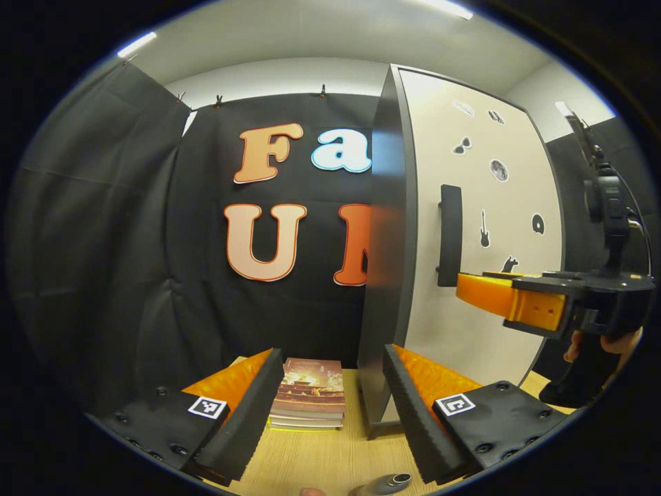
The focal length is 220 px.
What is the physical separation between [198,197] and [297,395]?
2.834 ft

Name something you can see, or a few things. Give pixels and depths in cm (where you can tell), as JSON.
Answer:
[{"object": "cabinet", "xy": [390, 241], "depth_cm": 37.7}, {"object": "black vertical handle", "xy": [449, 234], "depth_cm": 24.1}, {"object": "table", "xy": [317, 454]}]

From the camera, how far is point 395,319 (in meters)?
0.295

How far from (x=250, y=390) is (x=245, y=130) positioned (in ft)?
3.417

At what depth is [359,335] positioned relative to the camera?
0.722 m

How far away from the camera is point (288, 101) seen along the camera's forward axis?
81.0cm

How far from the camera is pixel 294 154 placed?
2.577 feet

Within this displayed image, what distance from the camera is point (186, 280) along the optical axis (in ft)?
2.426

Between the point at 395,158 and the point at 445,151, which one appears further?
the point at 395,158

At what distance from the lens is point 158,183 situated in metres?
0.663

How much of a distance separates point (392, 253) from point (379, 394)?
0.289m

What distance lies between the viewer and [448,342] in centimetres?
26.7

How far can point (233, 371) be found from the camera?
0.323ft

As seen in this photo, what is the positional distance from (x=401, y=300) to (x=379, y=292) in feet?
0.499

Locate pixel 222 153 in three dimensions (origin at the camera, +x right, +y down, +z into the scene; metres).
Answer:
(-0.469, -0.471, 0.797)

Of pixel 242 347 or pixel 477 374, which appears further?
pixel 242 347

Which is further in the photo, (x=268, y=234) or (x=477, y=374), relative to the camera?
(x=268, y=234)

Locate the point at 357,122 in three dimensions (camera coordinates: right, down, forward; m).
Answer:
(0.118, -0.612, 0.805)
